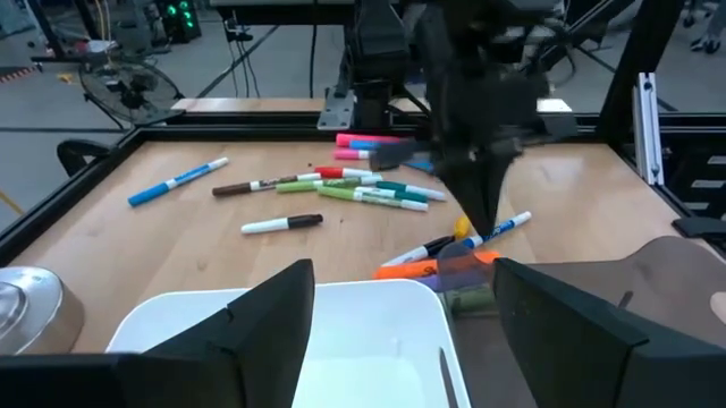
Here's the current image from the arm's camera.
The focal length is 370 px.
Q1. Along the approach axis only, how far from the fingertips to the orange marker at column 416, row 270? Tell me briefly.
A1. About 20.4 centimeters, forward only.

Q2. To get my fingers lined up with the orange marker at column 416, row 270, which way and how far do I move sideways? Tell me briefly.
A2. Roughly 3.6 centimeters right.

Q3. You're trying to reach the yellow marker at column 462, row 232. Move left or right? Tell me briefly.
A3. Confirmed: right.

Q4. How much farther forward along the gripper's pointing direction is the yellow marker at column 462, row 232 than the fingertips? Tell me briefly.
A4. About 26.3 centimeters, forward only.

